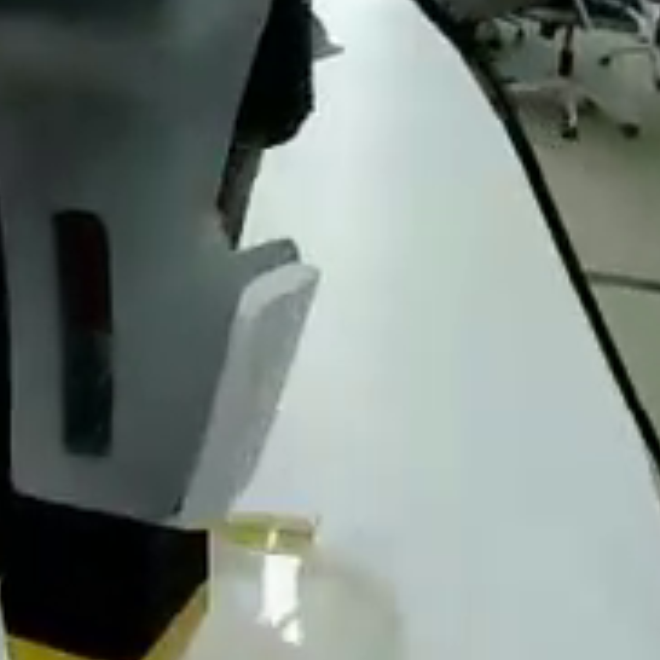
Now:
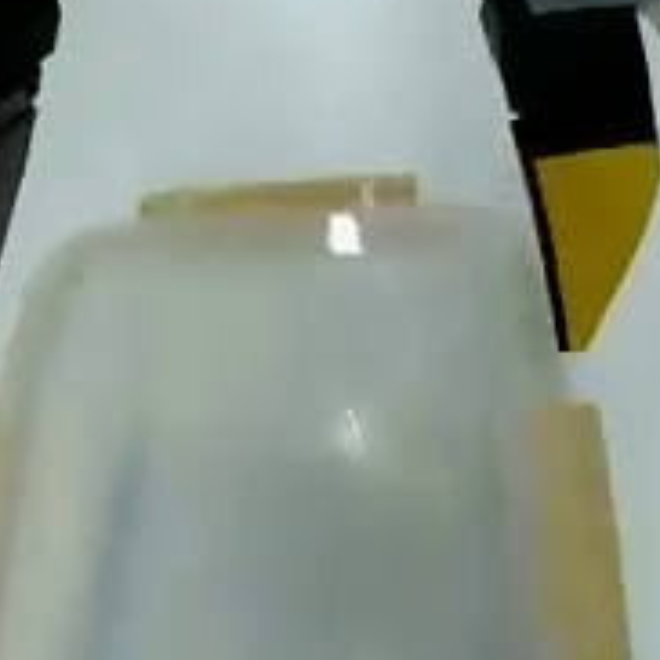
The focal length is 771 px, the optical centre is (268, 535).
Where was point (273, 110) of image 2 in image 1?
hidden
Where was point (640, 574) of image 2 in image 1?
out of view
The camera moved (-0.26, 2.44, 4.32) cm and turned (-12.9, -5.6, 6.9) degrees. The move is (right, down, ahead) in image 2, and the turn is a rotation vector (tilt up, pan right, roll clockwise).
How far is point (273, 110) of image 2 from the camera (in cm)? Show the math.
Same point in image 1: hidden, so can't triangulate
Estimated depth ≈ 28.5 cm
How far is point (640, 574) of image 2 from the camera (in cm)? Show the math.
Same point in image 1: out of view, so can't triangulate
Estimated depth ≈ 18.2 cm
